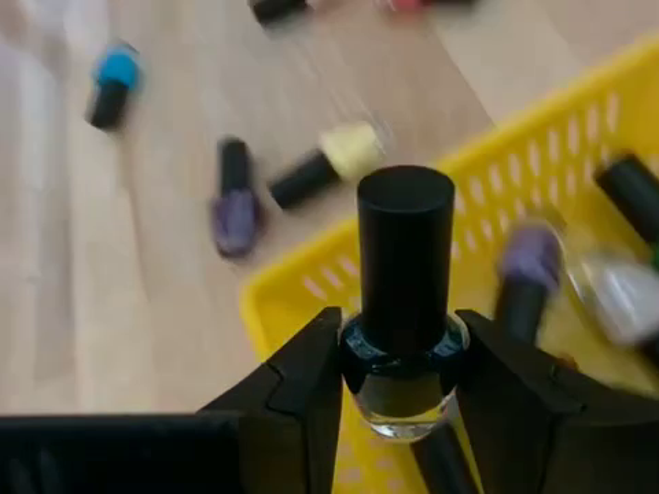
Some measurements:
Operator: What depth does the camera see the black cap at pixel column 405, row 254 at? In m, please. Number only.
Robot: 0.070
Operator: how far away is the spot at column 59, row 393 from the camera in this shot
In m, please. Number only.
Robot: 0.225
Operator: What distance is the spot at column 356, row 133 from the camera at? In m, please. Number only.
Robot: 0.202
Operator: i need the depth for the spot at column 563, row 142
In m, please. Number only.
Robot: 0.137
Operator: what is distance between the black cap at pixel column 405, row 254 and the spot at column 275, row 163
In m, please. Number only.
Robot: 0.170
Operator: Assess if the spot at column 326, row 281 is at a larger distance from the camera than the spot at column 538, row 118.
Robot: yes
Operator: Give me the depth of the spot at column 275, row 163. In m, please. Number only.
Robot: 0.229
Operator: Give me the depth of the spot at column 121, row 184. In m, please. Number only.
Robot: 0.266
